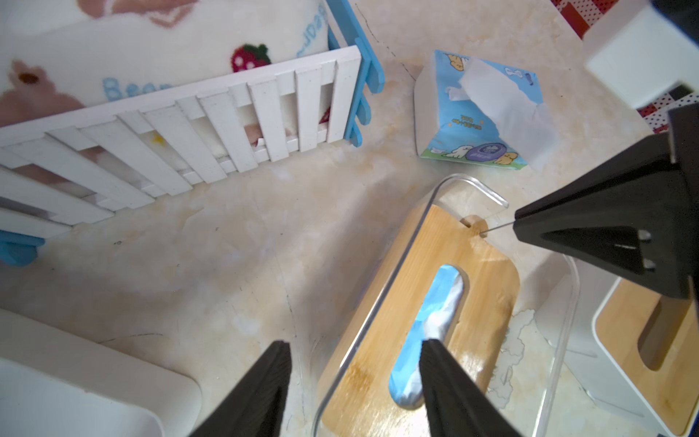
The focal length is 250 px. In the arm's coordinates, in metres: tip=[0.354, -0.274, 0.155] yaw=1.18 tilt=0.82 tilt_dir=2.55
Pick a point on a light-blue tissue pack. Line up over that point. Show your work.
Light-blue tissue pack: pixel (467, 140)
Where the gripper would land: (321, 326)
Offset right in the image ≈ 0.138 m
Offset up in the image ≈ 0.167 m
Image right, in the arm's axes = (cos(yaw), sin(yaw)) = (cos(1.18), sin(1.18)) = (0.381, 0.925)
Image up, in the arm's axes = (-sin(yaw), cos(yaw)) = (-0.925, 0.381)
Move = offset right * image right + offset up * image up = 0.138 * (0.381, 0.925) + 0.167 * (-0.925, 0.381) = (-0.102, 0.191) m
New position = tip + move = (0.354, -0.274) + (-0.102, 0.191) = (0.252, -0.083) m
Distance to move = sqrt((-0.102)^2 + 0.191^2) = 0.217 m
Lined up already (within 0.02 m)? 0.217 >= 0.02, so no
